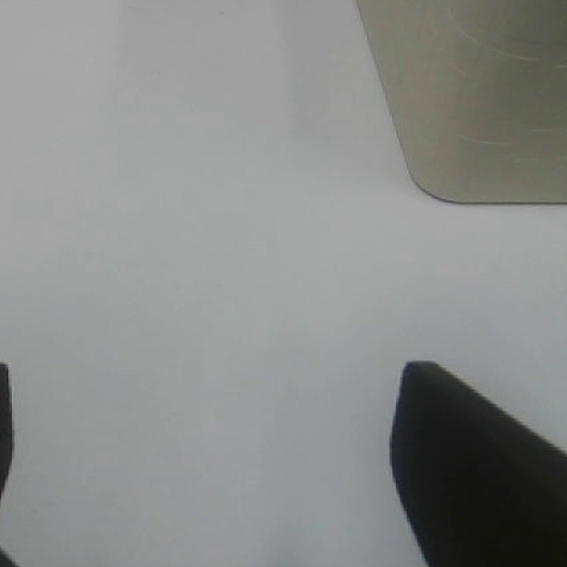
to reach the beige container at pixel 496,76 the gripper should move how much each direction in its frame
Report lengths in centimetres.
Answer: 17.1 centimeters right; 2.4 centimeters up; 28.0 centimeters forward.
